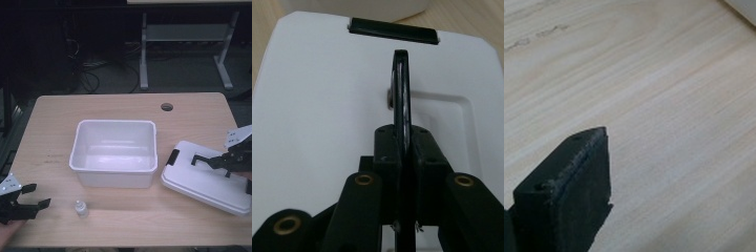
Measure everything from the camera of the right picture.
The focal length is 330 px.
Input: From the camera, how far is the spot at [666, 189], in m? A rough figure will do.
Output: Somewhere near 0.14 m.
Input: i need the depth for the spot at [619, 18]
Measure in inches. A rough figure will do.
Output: Estimated at 8 in.
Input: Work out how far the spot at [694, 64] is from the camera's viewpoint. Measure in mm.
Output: Somewhere near 182 mm.
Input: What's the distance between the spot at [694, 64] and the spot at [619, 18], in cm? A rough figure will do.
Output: About 6 cm apart.
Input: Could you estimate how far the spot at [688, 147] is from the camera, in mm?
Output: Maybe 153 mm.
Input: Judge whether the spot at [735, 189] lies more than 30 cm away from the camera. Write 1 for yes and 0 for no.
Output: 0
